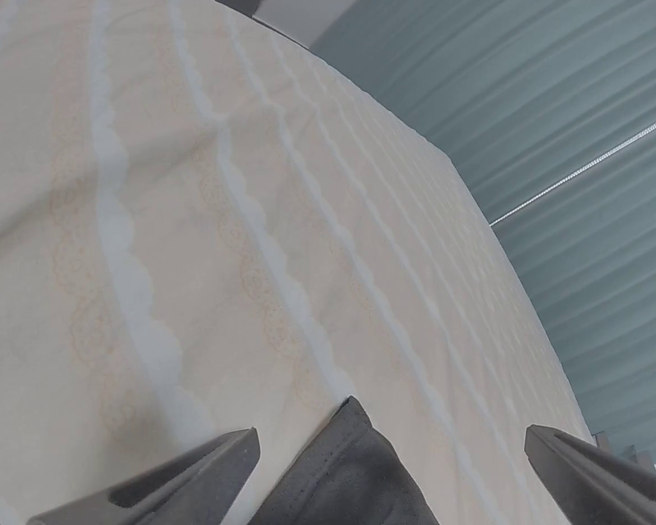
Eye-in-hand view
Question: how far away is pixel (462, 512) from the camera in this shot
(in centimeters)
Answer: about 14 centimeters

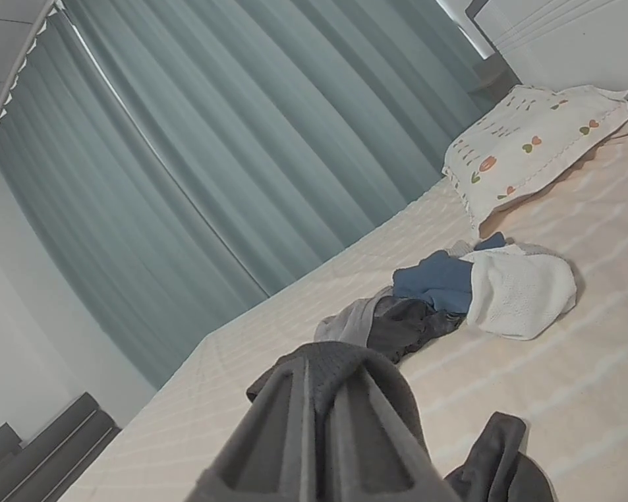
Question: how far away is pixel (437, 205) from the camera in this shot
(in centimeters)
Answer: about 107 centimeters

